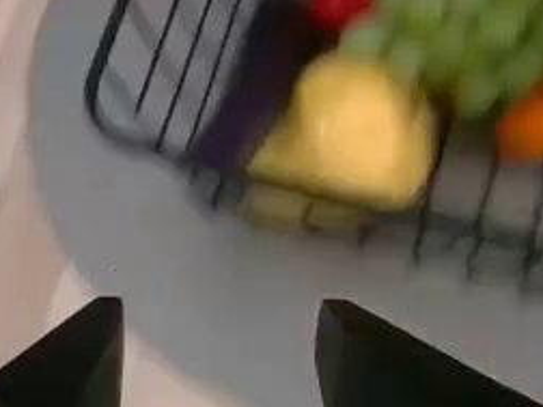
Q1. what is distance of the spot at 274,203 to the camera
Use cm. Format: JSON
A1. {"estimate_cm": 35.6}

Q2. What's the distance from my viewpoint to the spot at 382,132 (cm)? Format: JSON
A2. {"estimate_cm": 30.2}

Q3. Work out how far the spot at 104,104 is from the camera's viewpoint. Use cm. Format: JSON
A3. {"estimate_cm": 39.2}

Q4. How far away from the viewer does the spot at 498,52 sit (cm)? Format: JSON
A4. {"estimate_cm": 29.6}

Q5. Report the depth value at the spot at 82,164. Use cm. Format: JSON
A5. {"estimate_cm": 38.0}

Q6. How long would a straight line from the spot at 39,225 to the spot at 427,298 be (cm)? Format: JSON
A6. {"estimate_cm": 20.5}

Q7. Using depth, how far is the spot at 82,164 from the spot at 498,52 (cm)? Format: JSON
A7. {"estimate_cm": 21.5}

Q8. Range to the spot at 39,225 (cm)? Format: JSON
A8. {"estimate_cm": 36.9}

